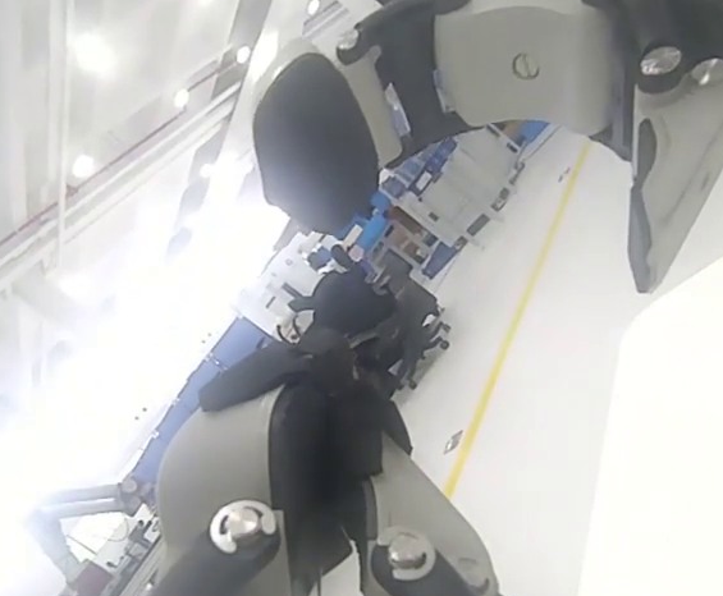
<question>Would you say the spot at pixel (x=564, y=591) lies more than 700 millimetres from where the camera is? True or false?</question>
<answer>true</answer>
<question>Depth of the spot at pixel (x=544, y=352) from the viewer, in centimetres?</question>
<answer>282.9 centimetres</answer>
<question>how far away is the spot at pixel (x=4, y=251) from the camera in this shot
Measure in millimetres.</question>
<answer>9749 millimetres</answer>
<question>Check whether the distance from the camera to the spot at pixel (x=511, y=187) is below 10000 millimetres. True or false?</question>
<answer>true</answer>
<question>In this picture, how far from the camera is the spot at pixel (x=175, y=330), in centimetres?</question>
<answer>989.4 centimetres</answer>
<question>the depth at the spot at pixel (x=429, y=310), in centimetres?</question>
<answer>490.5 centimetres</answer>
